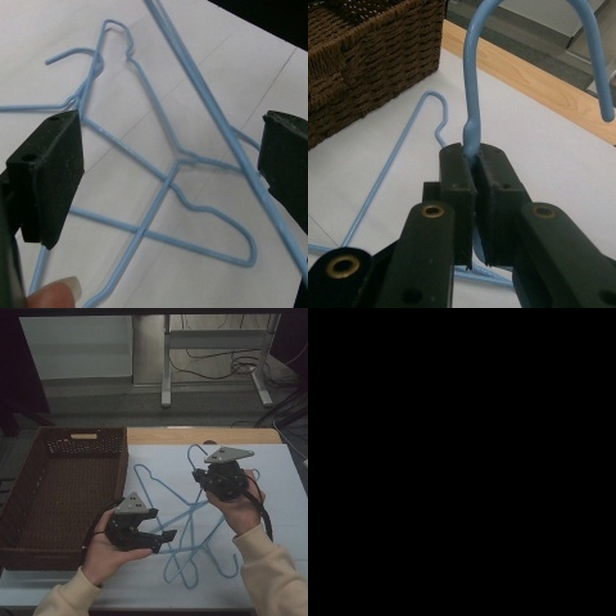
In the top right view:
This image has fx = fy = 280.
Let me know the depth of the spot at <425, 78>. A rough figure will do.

Looks like 39cm.

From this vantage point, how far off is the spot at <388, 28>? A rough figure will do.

27cm or so.

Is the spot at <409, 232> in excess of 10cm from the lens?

Nope

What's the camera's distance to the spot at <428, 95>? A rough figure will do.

37cm from the camera.

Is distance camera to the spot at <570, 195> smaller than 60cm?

Yep

